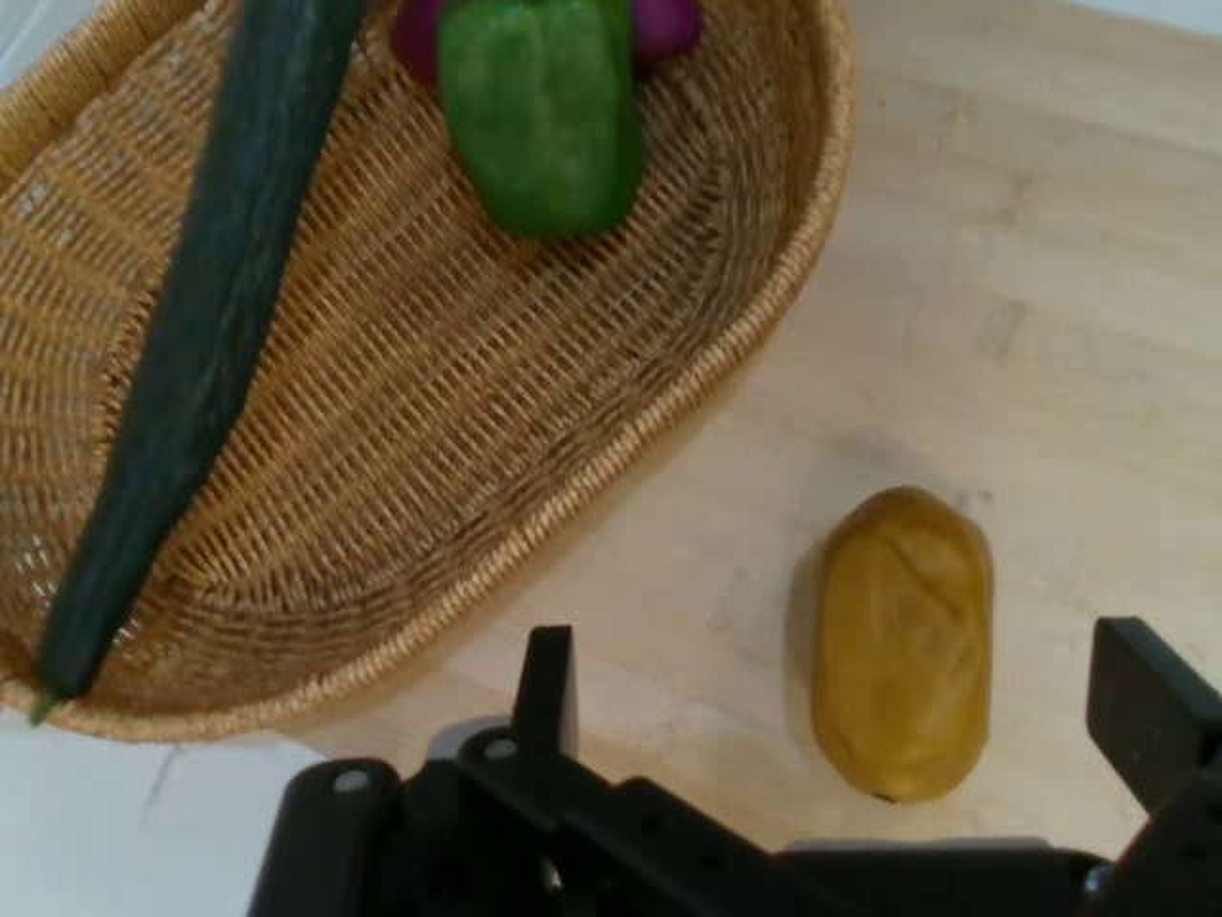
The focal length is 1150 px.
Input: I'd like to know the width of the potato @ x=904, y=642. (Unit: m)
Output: 0.049
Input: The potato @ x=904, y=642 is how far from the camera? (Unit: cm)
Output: 32.4
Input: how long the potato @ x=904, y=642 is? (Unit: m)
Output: 0.091
